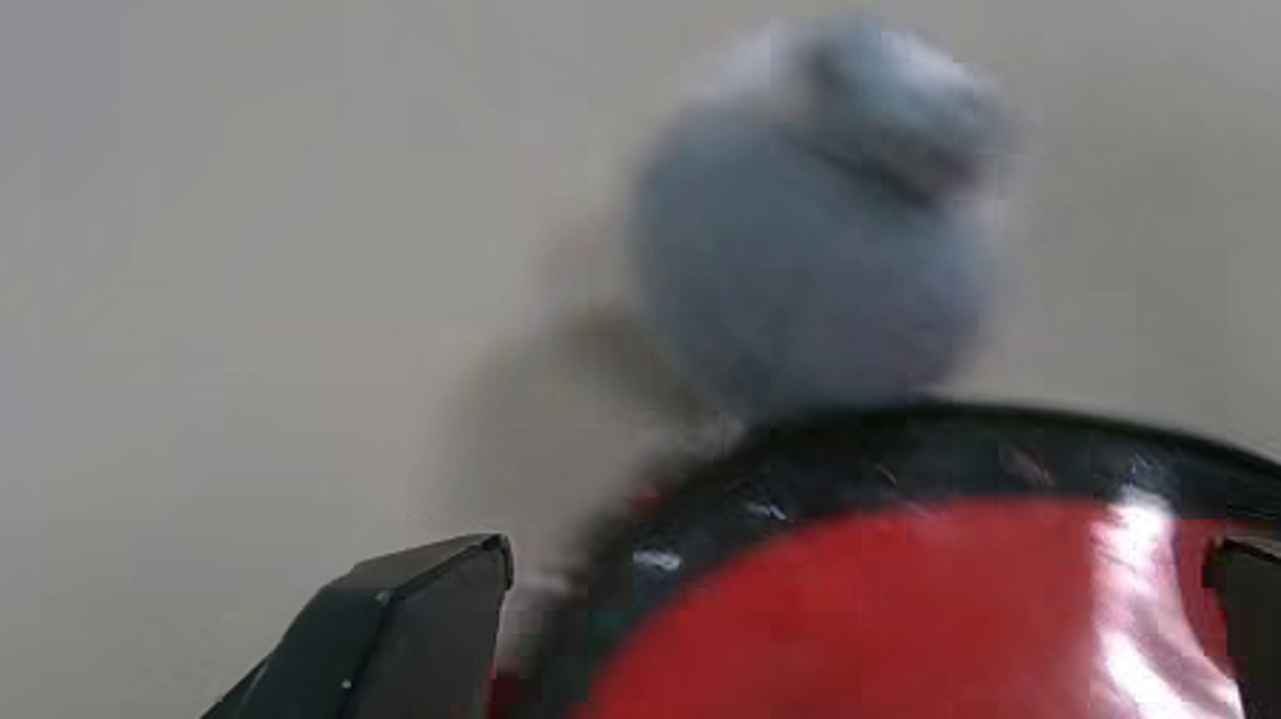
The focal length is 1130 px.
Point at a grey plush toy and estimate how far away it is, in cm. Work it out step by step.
Pixel: (811, 252)
Edges: (797, 414), (833, 25)
Apparent size = √((833 - 797)² + (414 - 25)²) = 391 px
Actual size ≈ 7.1 cm
Depth = focal length × actual size / apparent size = 1130 × 7.1 / 391 = 20.5 cm
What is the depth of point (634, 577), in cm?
19.1
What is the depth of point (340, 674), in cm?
7.0
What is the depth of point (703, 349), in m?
0.216
